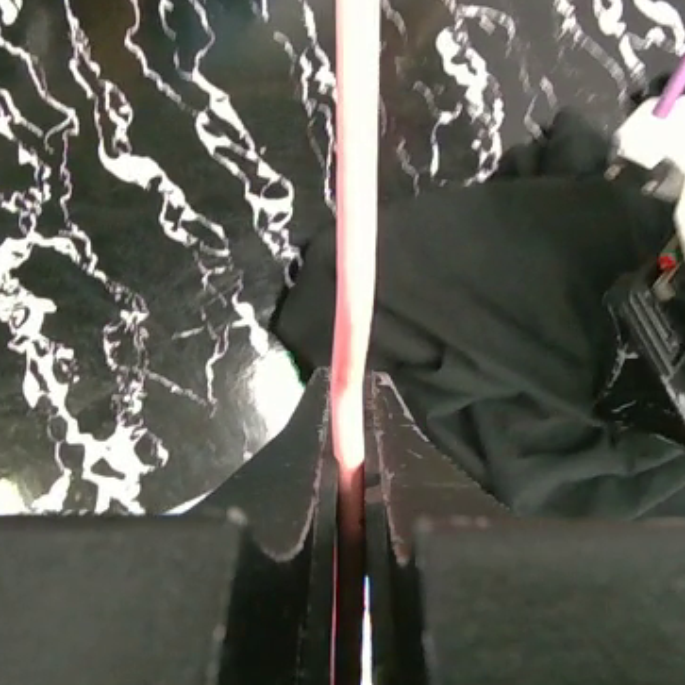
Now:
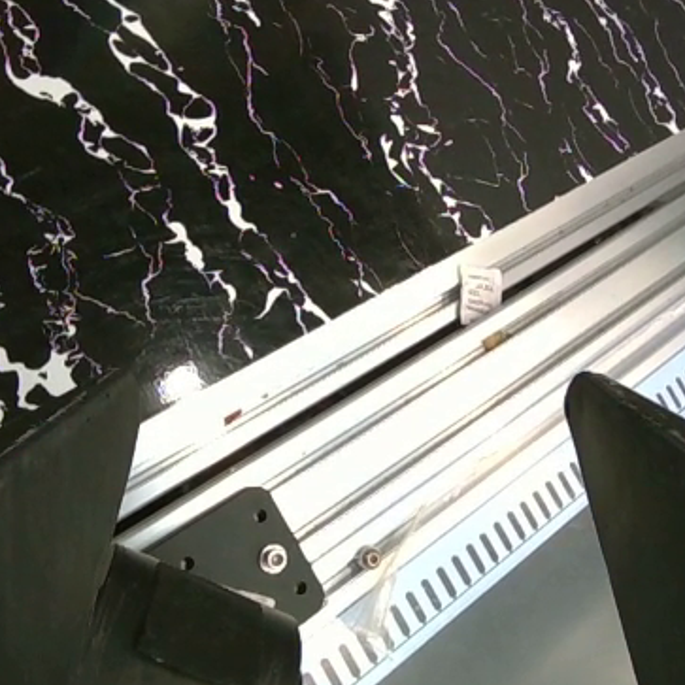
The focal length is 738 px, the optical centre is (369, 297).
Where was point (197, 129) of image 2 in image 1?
[272, 212]
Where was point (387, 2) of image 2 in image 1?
[477, 80]
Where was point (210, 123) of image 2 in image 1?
[286, 206]
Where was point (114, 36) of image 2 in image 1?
[201, 118]
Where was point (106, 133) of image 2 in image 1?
[186, 214]
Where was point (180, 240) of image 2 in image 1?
[246, 323]
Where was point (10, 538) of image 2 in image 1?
on the gripper
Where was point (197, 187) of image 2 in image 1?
[268, 270]
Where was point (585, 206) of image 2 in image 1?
hidden
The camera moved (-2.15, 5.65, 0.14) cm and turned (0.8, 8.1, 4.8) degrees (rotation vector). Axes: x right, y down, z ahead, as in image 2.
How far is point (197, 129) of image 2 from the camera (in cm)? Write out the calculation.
In image 1: (272, 212)
Lens distortion: small
With the camera's turn undone = (272, 212) rotated by (-0.8, -8.1, -4.8) degrees = (157, 233)
Disparity in y = 233 - 129 = 104 px
Pixels from centre = 233 - 297 = -64 px
Depth = (focal length · move down - pixels from centre · move ahead) / disparity = (738 · 5.65 - (-64) · 0.14) / 104 = (4169.7 - (-8.96)) / 104 = 4178.66 / 104 = 40.2 cm
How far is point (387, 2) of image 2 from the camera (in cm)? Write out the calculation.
In image 1: (477, 80)
Lens distortion: small
With the camera's turn undone = (477, 80) rotated by (-0.8, -8.1, -4.8) degrees = (354, 89)
Disparity in y = 89 - 2 = 87 px
Pixels from centre = 89 - 297 = -208 px
Depth = (focal length · move down - pixels from centre · move ahead) / disparity = (738 · 5.65 - (-208) · 0.14) / 87 = (4169.7 - (-29.12)) / 87 = 4198.82 / 87 = 48.3 cm
